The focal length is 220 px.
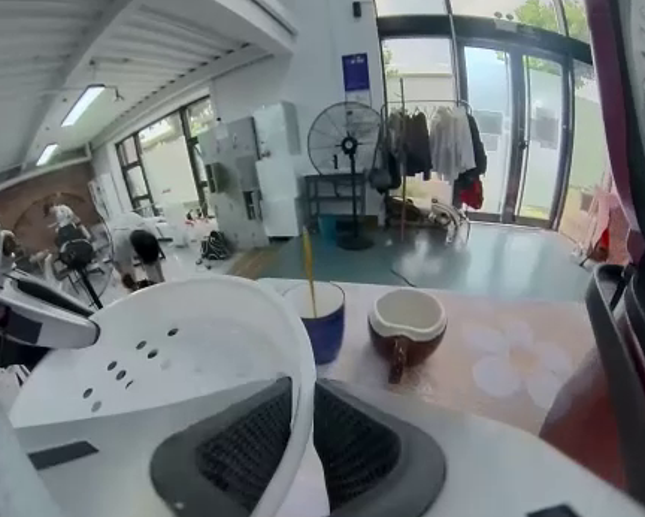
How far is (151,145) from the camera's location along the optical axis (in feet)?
12.117

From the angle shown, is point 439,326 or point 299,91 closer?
point 439,326

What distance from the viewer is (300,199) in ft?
9.108

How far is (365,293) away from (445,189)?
280.1cm

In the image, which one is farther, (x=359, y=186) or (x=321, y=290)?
(x=359, y=186)

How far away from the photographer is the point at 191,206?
13.278ft

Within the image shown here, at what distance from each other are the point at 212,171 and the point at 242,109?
38.98 inches

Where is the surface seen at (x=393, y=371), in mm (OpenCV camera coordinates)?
(80, 124, 229)

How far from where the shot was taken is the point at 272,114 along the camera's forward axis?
240.2cm

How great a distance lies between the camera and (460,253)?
6.975ft

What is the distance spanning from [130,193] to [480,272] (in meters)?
6.832

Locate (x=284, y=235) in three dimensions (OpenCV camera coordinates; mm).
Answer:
(-495, -306, 2910)

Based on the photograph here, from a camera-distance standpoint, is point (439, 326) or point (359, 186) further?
point (359, 186)

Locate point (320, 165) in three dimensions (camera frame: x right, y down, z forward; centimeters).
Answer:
(-2.0, -121.0, 282.4)

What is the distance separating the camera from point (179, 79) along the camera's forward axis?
2.649 m

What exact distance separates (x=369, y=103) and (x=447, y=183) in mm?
1322

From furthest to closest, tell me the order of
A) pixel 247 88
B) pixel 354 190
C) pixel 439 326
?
pixel 247 88, pixel 354 190, pixel 439 326

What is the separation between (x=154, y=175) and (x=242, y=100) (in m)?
2.796

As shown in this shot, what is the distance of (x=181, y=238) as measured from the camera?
375.8 centimetres

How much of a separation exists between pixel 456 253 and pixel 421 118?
144.6 centimetres

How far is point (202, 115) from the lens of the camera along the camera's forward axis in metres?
3.197

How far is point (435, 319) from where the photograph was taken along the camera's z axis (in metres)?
0.257

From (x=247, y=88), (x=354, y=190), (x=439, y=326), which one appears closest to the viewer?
(x=439, y=326)
